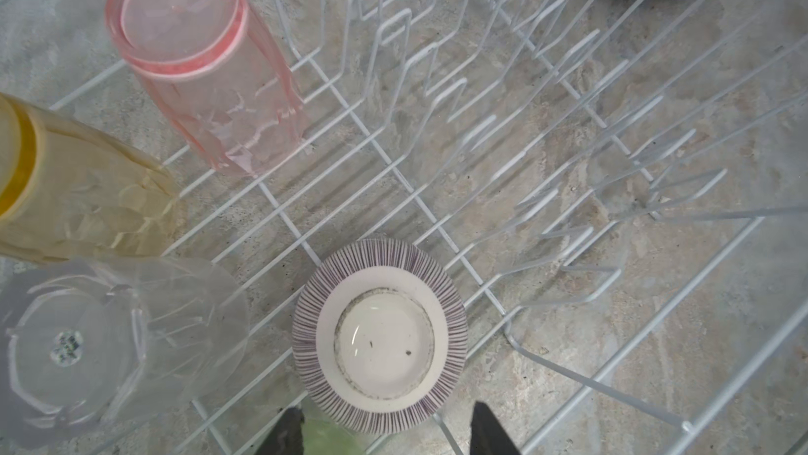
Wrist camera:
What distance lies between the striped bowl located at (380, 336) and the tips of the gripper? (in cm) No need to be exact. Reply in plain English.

Looks like 7 cm.

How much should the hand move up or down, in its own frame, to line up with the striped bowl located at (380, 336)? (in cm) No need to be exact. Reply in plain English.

Shift 3 cm down.

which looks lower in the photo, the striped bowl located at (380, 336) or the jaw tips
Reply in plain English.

The jaw tips are lower in the photo.

